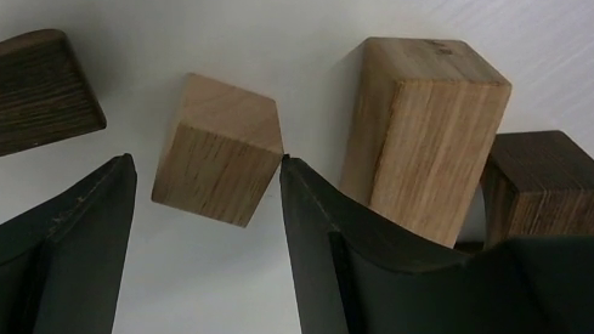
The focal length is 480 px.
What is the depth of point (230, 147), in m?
0.126
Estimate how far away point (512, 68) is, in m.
0.144
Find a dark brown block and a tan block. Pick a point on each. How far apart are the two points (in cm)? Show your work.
Dark brown block: pixel (23, 89), depth: about 13.2 cm
Tan block: pixel (431, 98), depth: about 11.8 cm
Offset in the image plane: about 10.7 cm
Depth offset = 13.2 - 11.8 = 1.4 cm
Total distance = sqrt(offset in the image plane^2 + depth offset^2) = sqrt(10.7^2 + 1.4^2) = 10.8 cm
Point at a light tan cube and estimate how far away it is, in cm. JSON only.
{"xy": [224, 151], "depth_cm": 12.6}
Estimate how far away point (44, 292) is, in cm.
8.1
